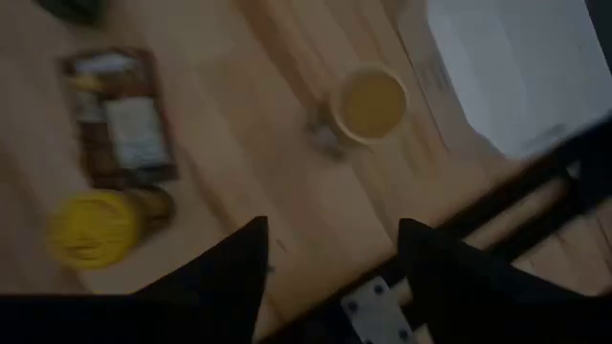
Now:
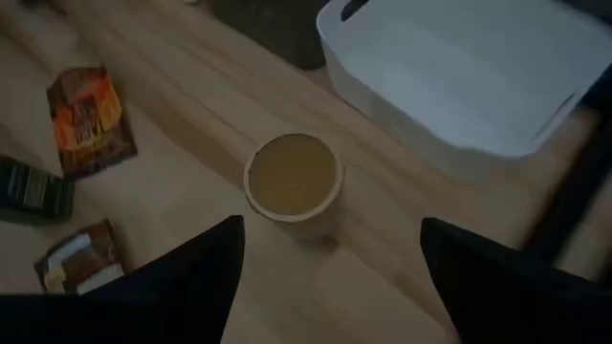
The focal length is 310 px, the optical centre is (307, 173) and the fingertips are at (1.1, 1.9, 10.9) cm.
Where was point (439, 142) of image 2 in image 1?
[464, 122]
